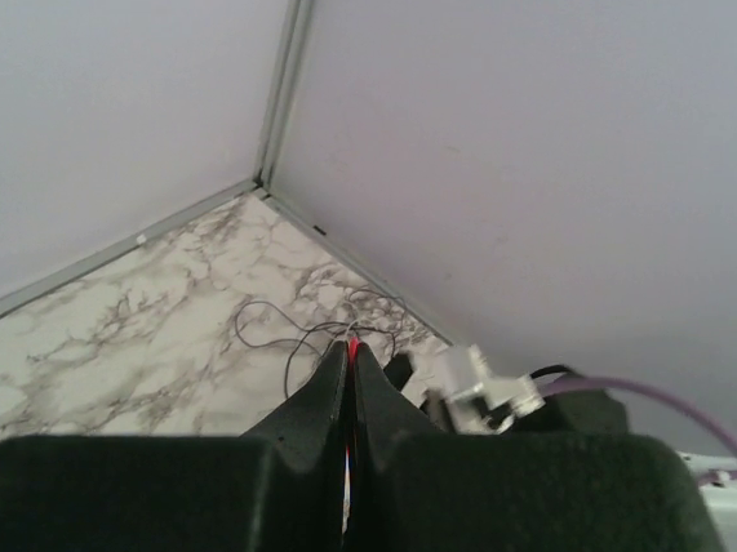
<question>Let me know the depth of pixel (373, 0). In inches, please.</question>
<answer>28.6 inches</answer>
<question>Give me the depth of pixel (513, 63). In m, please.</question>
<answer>0.664 meters</answer>
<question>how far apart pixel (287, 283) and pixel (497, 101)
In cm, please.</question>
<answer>42.0 centimeters</answer>
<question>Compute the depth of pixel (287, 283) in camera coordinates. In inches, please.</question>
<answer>32.7 inches</answer>
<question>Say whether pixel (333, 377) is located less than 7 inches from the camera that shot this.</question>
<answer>yes</answer>
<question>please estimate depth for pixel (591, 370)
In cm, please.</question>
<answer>82.2 centimeters</answer>
